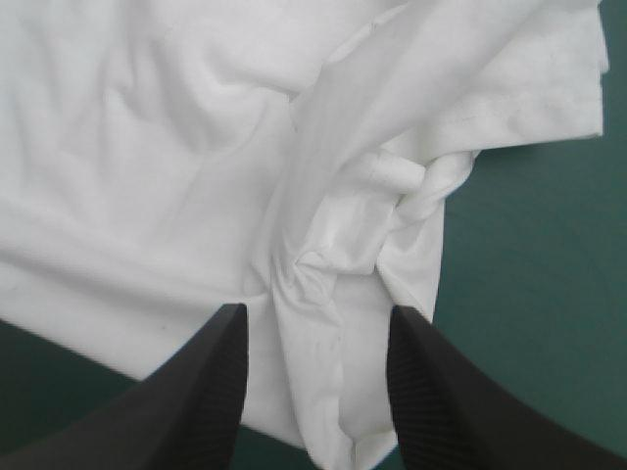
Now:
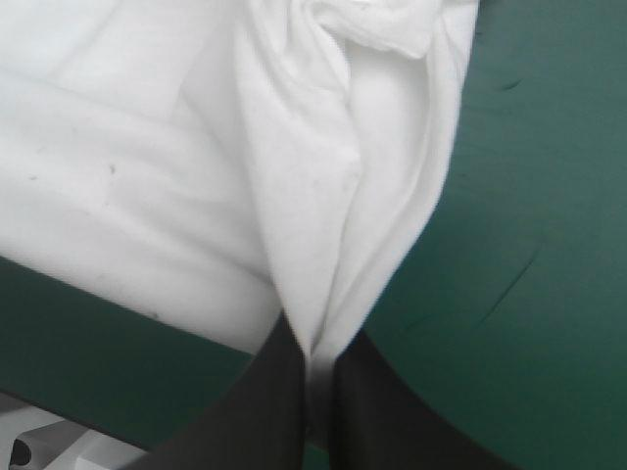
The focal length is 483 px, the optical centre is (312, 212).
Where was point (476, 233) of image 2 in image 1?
out of view
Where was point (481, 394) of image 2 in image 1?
out of view
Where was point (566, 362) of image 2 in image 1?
out of view
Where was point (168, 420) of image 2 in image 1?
out of view
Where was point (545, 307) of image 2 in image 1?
out of view
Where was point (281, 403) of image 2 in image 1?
on the gripper
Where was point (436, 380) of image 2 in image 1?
out of view
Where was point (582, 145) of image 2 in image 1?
out of view
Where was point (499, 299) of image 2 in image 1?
out of view
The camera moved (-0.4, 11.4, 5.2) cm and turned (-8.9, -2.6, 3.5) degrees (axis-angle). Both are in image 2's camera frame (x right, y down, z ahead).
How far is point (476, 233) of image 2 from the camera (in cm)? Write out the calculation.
Same point in image 1: out of view, so can't triangulate
Estimated depth ≈ 19.1 cm
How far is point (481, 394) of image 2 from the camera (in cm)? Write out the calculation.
Same point in image 1: out of view, so can't triangulate
Estimated depth ≈ 19.8 cm
